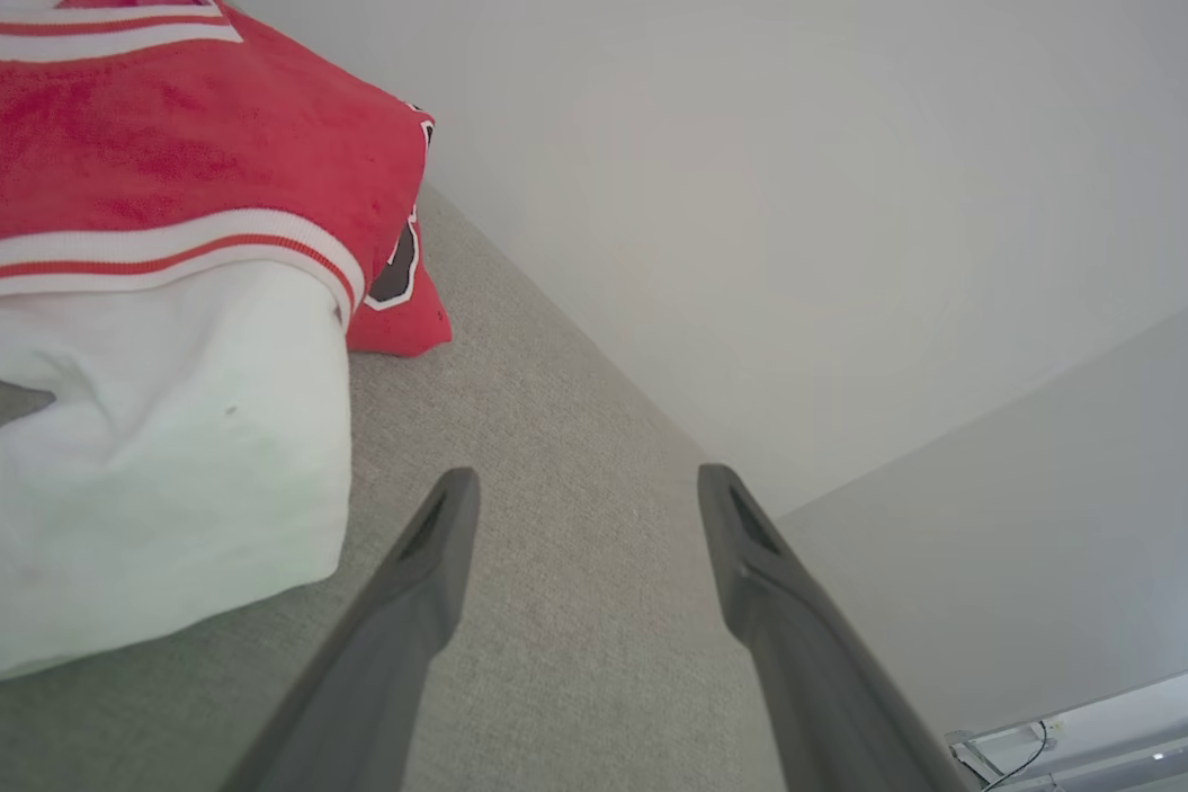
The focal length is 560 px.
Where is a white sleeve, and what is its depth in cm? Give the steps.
Pixel: (160, 474)
Opposite edges: (111, 292), (163, 635)
Apparent span = sqrt((163 - 111)^2 + (635 - 292)^2) = 347 px
Real span ≈ 8.6 cm
Depth = focal length * real span / apparent span = 560 * 8.6 / 347 = 13.9 cm
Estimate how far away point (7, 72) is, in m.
0.145
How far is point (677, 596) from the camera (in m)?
0.295
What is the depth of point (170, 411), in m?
0.128
